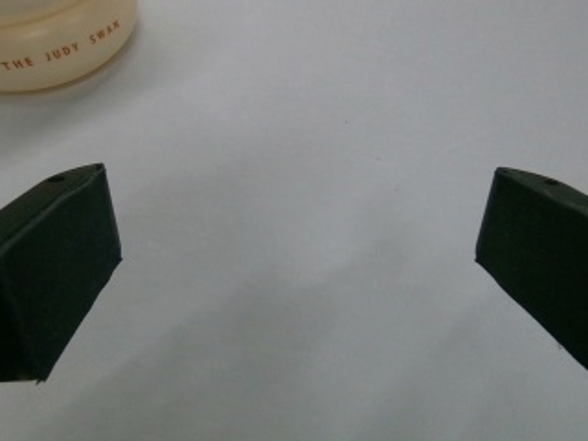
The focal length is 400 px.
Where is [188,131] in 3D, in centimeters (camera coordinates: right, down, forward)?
(-4.7, -4.0, 17.5)

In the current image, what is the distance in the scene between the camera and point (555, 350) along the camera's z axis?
13.3cm

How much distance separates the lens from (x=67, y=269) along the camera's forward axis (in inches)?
2.81

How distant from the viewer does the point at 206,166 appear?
0.541 feet

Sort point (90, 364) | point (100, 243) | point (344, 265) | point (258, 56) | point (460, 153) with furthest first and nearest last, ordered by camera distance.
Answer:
point (258, 56)
point (460, 153)
point (344, 265)
point (90, 364)
point (100, 243)

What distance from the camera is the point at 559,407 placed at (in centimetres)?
12.4

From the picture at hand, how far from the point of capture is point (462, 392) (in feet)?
0.407

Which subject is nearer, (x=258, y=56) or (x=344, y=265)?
(x=344, y=265)

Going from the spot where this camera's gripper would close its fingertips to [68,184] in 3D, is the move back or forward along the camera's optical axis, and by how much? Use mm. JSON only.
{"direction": "back", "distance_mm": 31}

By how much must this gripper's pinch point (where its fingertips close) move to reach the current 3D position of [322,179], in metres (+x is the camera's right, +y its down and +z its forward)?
(0.012, -0.012, 0.057)

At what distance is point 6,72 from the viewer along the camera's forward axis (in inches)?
6.40

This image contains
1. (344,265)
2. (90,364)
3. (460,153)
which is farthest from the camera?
(460,153)

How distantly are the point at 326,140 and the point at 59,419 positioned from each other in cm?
13.9

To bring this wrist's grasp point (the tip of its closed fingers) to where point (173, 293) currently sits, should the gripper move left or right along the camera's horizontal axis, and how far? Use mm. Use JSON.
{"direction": "left", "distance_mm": 41}

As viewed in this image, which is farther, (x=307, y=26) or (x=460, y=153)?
(x=307, y=26)

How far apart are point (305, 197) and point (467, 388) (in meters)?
0.085

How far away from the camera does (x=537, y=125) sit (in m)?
0.187

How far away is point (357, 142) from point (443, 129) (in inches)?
1.61

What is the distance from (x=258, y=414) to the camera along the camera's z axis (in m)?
0.117

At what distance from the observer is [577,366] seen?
13.1 centimetres

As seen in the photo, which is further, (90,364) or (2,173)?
(2,173)

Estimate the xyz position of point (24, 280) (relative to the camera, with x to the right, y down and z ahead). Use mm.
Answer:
(-43, 9, 61)

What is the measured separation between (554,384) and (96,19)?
223 mm

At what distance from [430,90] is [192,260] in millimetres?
139

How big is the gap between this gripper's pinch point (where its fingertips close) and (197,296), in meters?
0.052

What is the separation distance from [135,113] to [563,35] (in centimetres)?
23.0

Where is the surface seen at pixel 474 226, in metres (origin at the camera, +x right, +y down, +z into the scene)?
(0.069, 0.002, 0.156)
